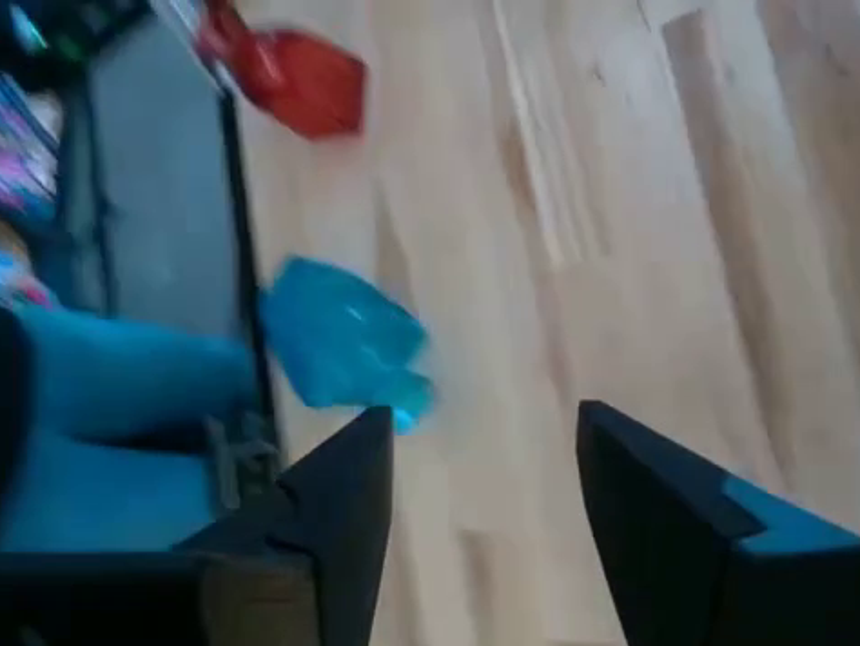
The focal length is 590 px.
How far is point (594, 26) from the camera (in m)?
0.334
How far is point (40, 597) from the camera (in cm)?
3.5
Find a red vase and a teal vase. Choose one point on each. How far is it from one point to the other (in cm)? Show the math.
Red vase: pixel (300, 82), depth ≈ 37.3 cm
Teal vase: pixel (347, 349), depth ≈ 35.3 cm
Offset across the image ≈ 17.2 cm
Depth offset = 37.3 - 35.3 = 2.0 cm
Total distance = sqrt(offset across the image^2 + depth offset^2) = sqrt(17.2^2 + 2.0^2) = 17.3 cm
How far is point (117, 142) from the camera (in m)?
1.926
